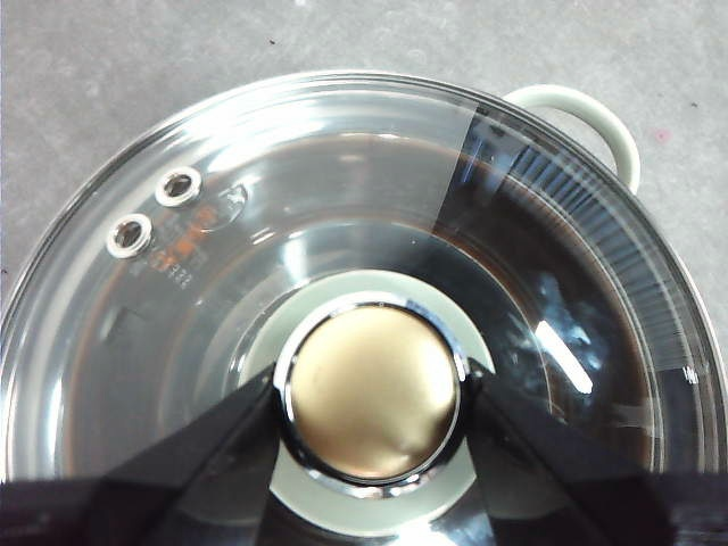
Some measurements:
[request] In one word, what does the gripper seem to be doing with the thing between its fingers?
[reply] Grasping
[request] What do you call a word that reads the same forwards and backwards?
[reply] A palindrome
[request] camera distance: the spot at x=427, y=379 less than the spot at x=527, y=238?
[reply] yes
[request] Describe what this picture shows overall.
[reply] A gripper is positioned over a round glass lid with a metal rim, seen from above. The lid has a shiny gold-coloured centre on its knob and two small metal-ringed holes near one edge. It sits on a pot with a pale rounded handle, on a grey surface.
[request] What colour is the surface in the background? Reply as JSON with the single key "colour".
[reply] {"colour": "grey"}
